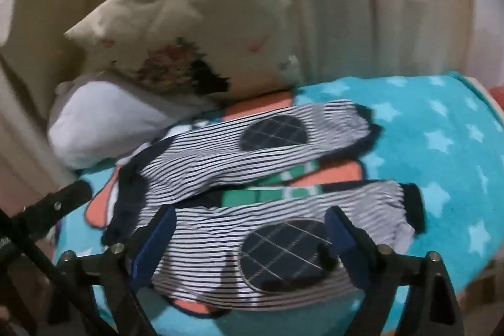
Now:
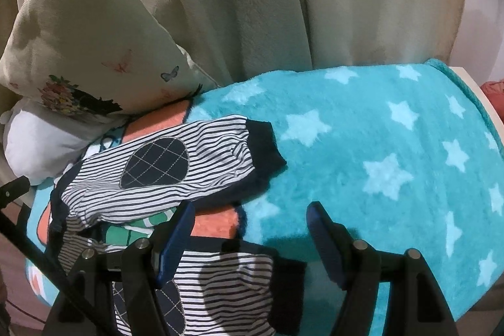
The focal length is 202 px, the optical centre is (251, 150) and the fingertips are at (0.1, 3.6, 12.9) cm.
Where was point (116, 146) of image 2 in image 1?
[219, 123]
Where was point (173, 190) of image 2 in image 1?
[309, 148]
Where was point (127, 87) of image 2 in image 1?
[249, 68]
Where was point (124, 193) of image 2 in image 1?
[257, 152]
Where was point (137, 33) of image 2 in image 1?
[279, 25]
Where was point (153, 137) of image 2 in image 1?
[266, 115]
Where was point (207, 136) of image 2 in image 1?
[322, 113]
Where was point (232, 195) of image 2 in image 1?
[353, 152]
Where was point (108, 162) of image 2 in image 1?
[214, 136]
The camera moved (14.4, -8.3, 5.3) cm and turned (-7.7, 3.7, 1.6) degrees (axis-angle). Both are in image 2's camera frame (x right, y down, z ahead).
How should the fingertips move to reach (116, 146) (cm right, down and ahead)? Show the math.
Match in image 1: (219, 123)
Lens distortion: too large to triangulate
Depth by eye ≈ 27.3 cm
Right of the camera ≈ -21.6 cm
Down from the camera ≈ -0.6 cm
From the fingertips = (right, down, depth) − fingertips = (-21.6, -0.6, 27.3) − (0.1, 3.6, 12.9) = (-21.7, -4.2, 14.4) cm
Would closing now pinch that exact spot? no
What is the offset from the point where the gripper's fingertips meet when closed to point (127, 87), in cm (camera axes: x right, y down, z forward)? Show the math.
Match in image 1: (249, 68)
Lens distortion: too large to triangulate
Depth by eye ≈ 22.8 cm
Right of the camera ≈ -16.9 cm
Down from the camera ≈ -8.6 cm
From the fingertips = (right, down, depth) − fingertips = (-16.9, -8.6, 22.8) − (0.1, 3.6, 12.9) = (-17.0, -12.2, 9.9) cm
Would closing now pinch that exact spot? no
